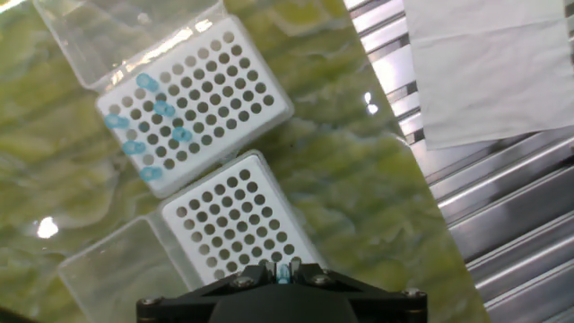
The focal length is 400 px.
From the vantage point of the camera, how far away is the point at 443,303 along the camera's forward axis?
355 mm

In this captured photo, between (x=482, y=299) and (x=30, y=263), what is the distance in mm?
390

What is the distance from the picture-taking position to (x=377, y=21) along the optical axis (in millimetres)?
348

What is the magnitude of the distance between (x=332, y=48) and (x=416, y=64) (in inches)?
2.91

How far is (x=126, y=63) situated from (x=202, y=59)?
0.090 meters

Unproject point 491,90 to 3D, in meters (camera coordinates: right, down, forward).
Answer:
(0.174, -0.058, 0.352)

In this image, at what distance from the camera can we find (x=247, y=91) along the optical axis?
0.291 meters

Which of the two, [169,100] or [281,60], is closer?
[169,100]

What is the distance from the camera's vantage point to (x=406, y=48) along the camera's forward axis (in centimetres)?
34.9

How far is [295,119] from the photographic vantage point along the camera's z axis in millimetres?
347

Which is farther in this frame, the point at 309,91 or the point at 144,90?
the point at 309,91

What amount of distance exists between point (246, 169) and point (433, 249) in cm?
18.3

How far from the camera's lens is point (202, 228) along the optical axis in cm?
29.1

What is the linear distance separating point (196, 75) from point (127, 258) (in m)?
0.170

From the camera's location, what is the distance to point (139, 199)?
1.130 feet

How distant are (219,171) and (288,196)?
77 millimetres

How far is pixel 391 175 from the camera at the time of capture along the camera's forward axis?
350 mm

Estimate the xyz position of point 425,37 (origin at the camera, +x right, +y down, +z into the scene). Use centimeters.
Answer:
(11.6, -10.3, 34.9)

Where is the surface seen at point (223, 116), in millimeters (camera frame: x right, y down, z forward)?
(-47, -30, 290)

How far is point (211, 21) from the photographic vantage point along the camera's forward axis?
34.0cm

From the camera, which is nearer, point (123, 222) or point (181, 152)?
point (181, 152)
